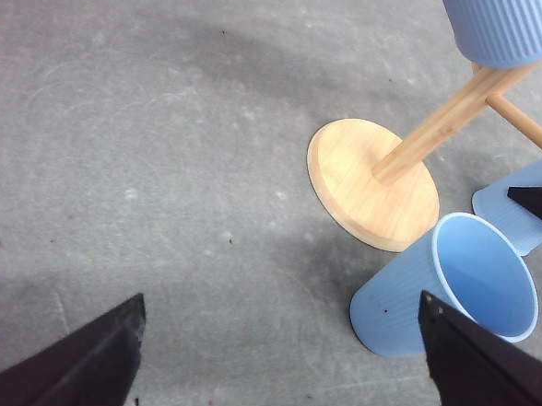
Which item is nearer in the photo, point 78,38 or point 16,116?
point 16,116

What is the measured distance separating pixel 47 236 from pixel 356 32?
47.0 centimetres

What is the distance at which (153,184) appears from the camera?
320mm

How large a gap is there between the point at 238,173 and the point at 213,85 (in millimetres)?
100

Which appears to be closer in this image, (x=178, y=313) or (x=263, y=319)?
(x=178, y=313)

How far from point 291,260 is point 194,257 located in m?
0.080

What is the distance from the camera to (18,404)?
0.241 ft

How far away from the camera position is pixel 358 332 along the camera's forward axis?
0.322 meters

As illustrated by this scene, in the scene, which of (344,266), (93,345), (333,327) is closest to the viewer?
(93,345)

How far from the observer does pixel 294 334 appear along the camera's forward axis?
30.4 centimetres

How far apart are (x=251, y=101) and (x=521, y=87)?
557 millimetres

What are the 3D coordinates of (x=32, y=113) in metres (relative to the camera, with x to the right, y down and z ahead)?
(-0.171, -0.064, 0.307)

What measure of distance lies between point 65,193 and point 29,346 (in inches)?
3.96

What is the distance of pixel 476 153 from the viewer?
1.783 ft

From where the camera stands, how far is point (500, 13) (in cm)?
22.4

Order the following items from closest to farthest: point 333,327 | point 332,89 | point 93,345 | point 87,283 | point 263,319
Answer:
point 93,345, point 87,283, point 263,319, point 333,327, point 332,89

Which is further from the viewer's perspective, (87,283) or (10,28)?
(10,28)

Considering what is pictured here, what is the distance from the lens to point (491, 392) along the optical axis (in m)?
0.086

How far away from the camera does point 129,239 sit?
0.949 ft

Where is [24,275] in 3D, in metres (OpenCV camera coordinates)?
(-0.145, 0.043, 0.251)

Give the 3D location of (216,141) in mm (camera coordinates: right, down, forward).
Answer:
(-48, -54, 368)

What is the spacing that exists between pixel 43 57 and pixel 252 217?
0.206m

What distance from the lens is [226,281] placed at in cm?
30.4
